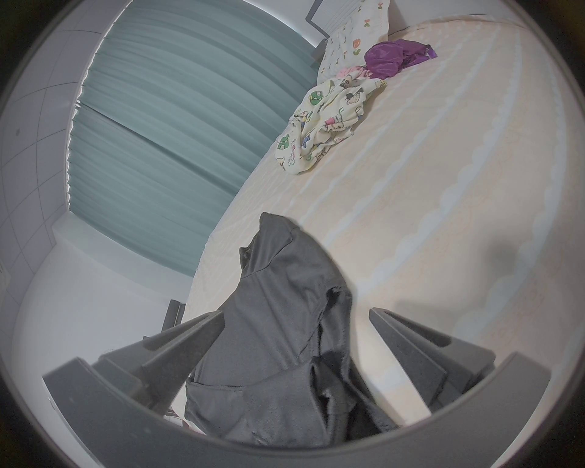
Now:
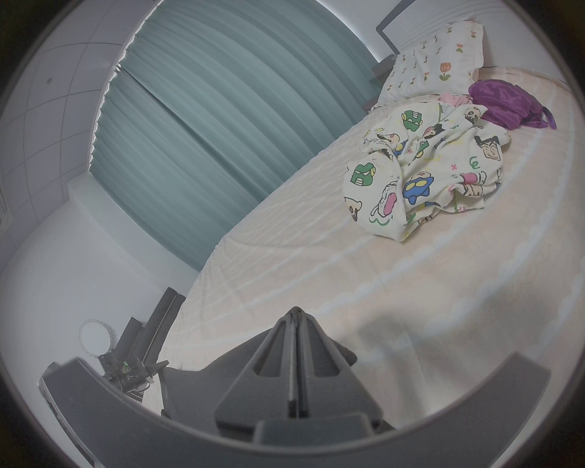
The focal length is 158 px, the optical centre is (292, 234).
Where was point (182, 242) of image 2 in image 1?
[173, 253]
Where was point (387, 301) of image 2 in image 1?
[301, 201]
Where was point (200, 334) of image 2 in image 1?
[206, 300]
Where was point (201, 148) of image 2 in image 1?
[171, 160]
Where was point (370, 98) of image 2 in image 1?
[314, 81]
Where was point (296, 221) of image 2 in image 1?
[260, 191]
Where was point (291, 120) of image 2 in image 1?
[247, 116]
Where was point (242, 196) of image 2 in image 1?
[218, 194]
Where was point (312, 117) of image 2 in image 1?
[265, 109]
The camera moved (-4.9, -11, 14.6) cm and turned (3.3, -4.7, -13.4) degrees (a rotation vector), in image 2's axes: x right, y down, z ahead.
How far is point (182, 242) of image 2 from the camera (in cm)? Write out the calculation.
Match in image 1: (173, 253)
Lens distortion: too large to triangulate
Estimated depth ≈ 186.9 cm
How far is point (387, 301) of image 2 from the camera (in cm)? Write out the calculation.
Match in image 1: (301, 201)
Lens distortion: too large to triangulate
Estimated depth ≈ 14.8 cm
